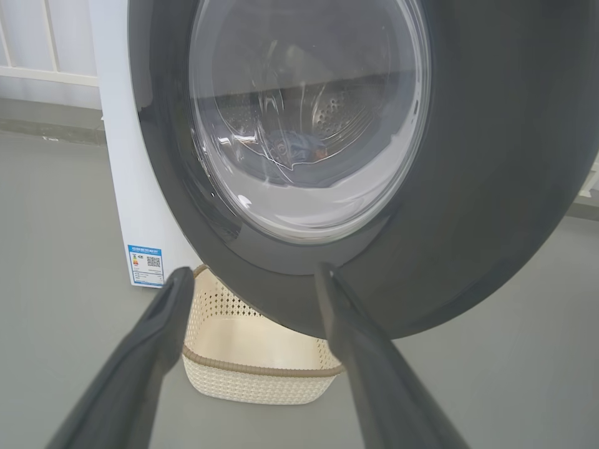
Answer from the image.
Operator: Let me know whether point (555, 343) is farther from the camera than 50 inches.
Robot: Nope
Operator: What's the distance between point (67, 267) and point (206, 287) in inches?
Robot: 13.0 inches
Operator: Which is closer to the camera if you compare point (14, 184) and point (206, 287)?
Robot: Point (206, 287)
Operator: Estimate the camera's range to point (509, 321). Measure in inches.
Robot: 30.9 inches
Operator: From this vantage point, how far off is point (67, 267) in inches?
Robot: 23.7 inches
